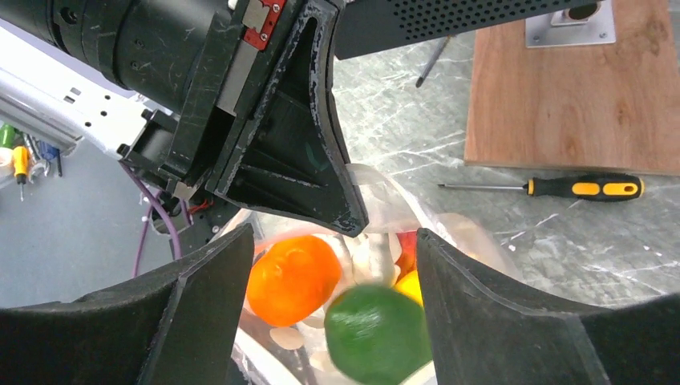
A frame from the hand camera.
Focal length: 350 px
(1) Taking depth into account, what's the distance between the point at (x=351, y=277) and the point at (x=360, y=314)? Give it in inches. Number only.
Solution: 1.8
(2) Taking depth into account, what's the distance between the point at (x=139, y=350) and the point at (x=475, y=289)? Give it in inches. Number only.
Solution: 2.9
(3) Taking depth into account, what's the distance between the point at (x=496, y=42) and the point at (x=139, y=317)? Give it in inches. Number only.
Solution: 20.6
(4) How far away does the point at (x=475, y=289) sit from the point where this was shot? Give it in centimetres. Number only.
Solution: 8.3
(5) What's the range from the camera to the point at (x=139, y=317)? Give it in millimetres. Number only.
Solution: 68
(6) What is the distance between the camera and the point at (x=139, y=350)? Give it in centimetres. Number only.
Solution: 6.9
